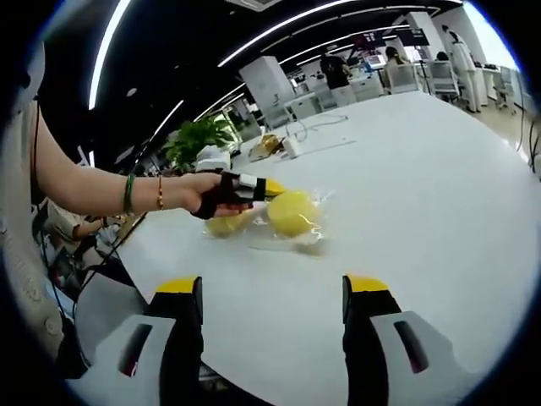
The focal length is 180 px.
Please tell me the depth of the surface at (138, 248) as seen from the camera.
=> 67.3 centimeters
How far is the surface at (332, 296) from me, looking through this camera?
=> 17.0 centimeters
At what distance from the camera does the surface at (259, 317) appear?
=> 18.8 centimeters
